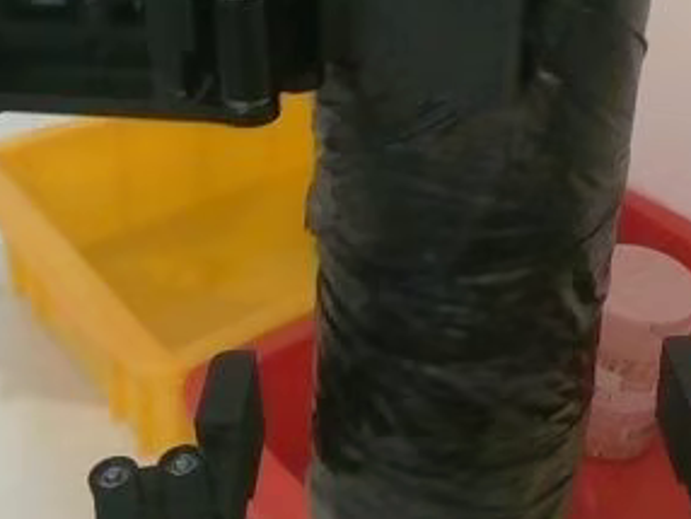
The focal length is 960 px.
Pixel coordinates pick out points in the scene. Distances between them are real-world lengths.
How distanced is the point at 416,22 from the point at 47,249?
0.309 m

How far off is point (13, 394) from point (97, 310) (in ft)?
0.274

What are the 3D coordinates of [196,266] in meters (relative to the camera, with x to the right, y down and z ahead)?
(-0.075, 0.003, 0.495)

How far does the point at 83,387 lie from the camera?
0.423 m

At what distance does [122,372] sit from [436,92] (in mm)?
285

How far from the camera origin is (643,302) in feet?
1.187

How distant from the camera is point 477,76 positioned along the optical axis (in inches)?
4.43

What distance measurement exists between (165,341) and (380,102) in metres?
0.350

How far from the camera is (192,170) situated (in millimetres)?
515

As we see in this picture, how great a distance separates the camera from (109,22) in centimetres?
11.4

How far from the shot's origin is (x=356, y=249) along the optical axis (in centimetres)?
13.2

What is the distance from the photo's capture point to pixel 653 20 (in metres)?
0.411

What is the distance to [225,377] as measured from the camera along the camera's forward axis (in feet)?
0.551

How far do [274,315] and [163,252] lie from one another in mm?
154

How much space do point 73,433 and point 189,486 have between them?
0.275 meters

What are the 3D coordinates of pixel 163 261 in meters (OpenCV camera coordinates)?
(-0.092, 0.000, 0.497)

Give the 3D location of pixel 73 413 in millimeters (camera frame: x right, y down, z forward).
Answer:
(-113, 64, 413)

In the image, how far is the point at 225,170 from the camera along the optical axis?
52.8 cm
